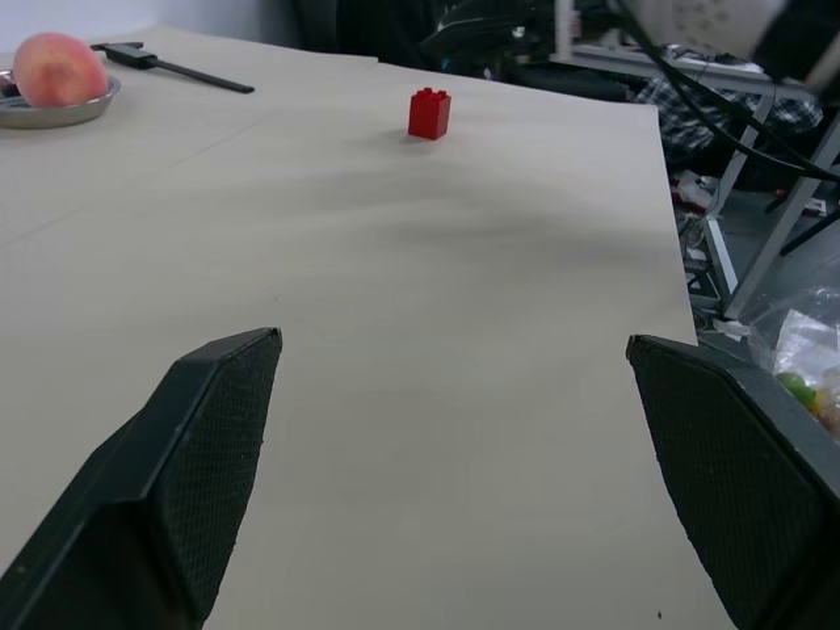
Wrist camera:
(1) How much is the width of the small red studded plastic brick?
Solution: 0.036 m.
(2) Checking: how far is the small red studded plastic brick from my camera right now?
Solution: 0.489 m.
